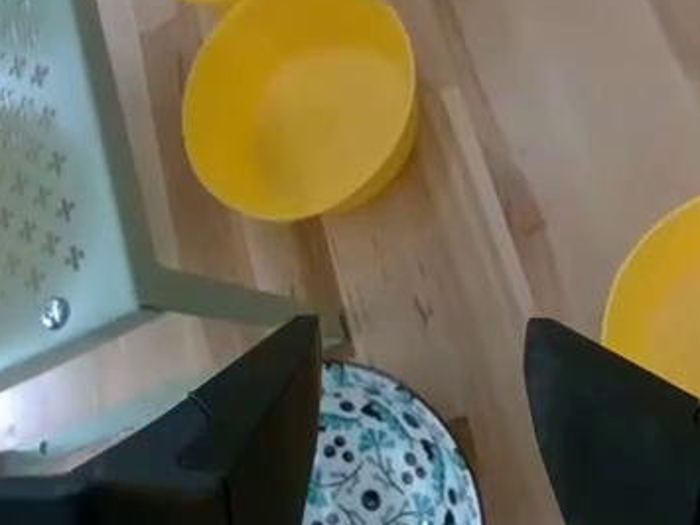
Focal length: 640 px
how far apart point (330,425) and point (109,186)
Answer in cm. No need to be exact. 16cm
Camera distance of point (685,44)? Answer in cm. No need to be exact. 28cm
Who's closer to the camera, point (637,113) or point (109,186)? point (109,186)
If I'm looking through this camera, how far away is point (407,227)? Answer in cm. No need to be exact. 31cm
